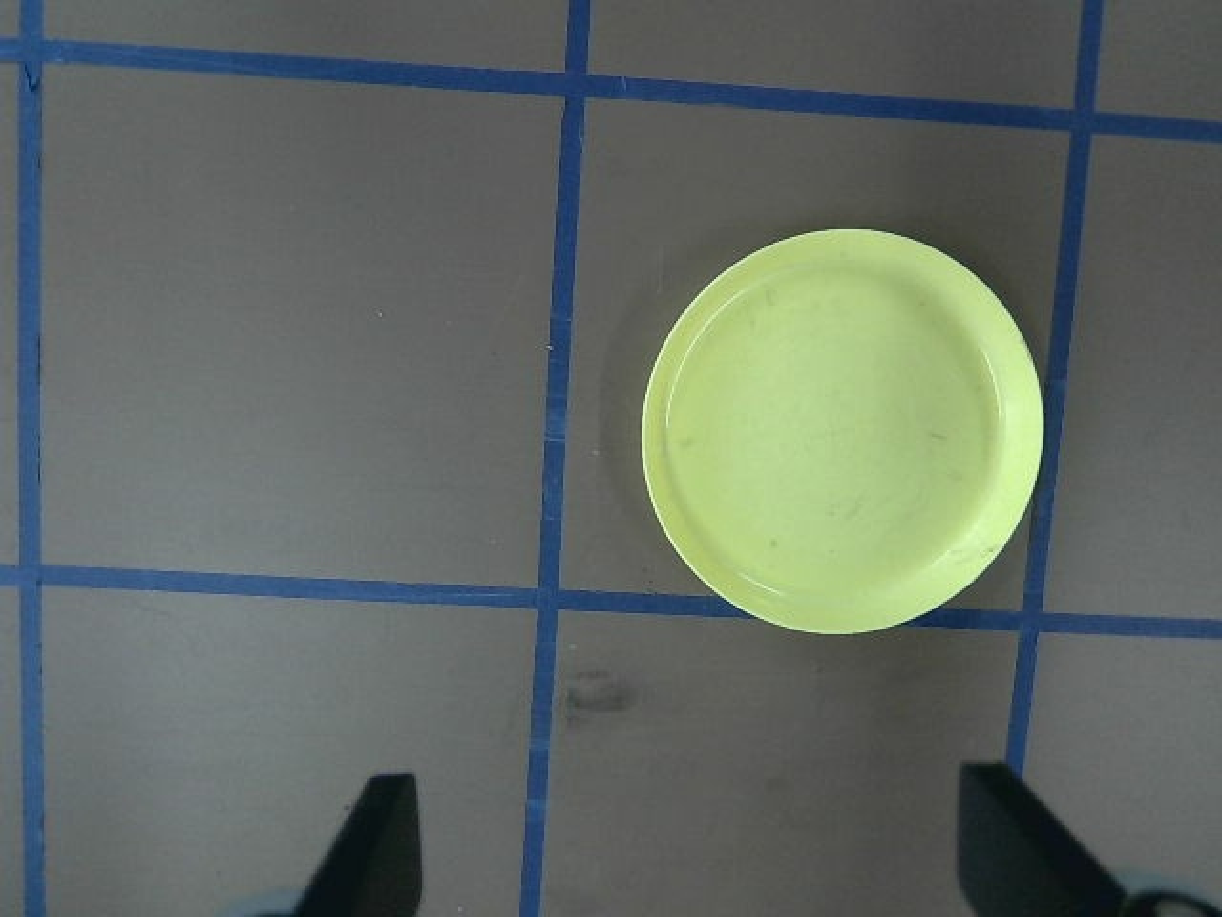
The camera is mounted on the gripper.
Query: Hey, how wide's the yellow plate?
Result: Just about 0.187 metres.
